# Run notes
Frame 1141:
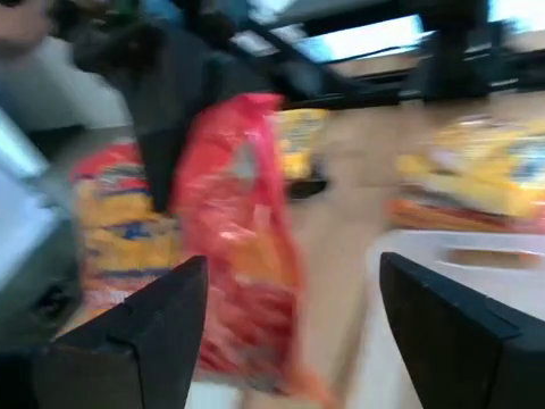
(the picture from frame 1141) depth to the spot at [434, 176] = 12.3 inches
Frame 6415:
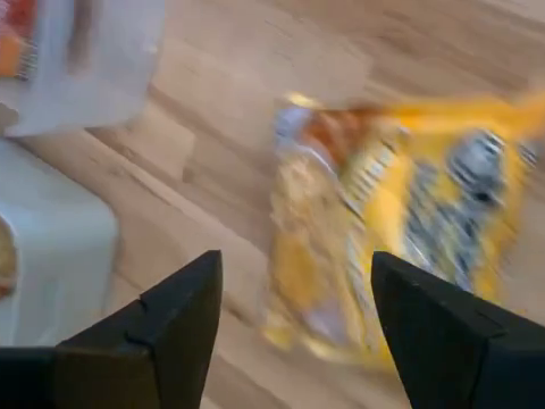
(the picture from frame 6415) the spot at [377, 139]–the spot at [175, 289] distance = 4.4 inches
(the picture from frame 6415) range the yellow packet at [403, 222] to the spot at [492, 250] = 1.4 inches
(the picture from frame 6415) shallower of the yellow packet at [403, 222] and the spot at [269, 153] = the yellow packet at [403, 222]
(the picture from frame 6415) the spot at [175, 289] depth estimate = 3.1 inches
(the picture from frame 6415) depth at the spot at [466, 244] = 6.0 inches
